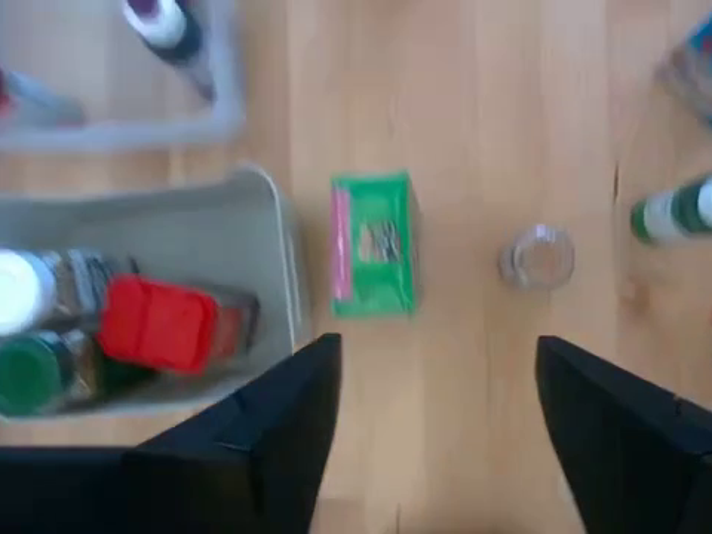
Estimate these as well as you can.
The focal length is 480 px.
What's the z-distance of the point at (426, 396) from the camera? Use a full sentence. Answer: In this image, the depth of the point at (426, 396) is roughly 34.9 cm.
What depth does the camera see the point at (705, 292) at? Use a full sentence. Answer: From the viewpoint of this photo, the point at (705, 292) is 32.5 cm away.
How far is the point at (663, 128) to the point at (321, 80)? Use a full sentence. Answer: The distance of the point at (663, 128) from the point at (321, 80) is about 25.4 cm.
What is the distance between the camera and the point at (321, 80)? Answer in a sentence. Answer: The camera's distance to the point at (321, 80) comes out to 36.3 cm.
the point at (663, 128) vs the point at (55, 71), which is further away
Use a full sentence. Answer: Depth comparison of the point at (663, 128) and the point at (55, 71): the farther is the point at (55, 71).
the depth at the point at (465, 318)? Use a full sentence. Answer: The point at (465, 318) has a depth from the camera of 34.7 cm.
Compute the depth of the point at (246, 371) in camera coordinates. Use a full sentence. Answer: The distance between the lens and the point at (246, 371) is 34.8 cm.
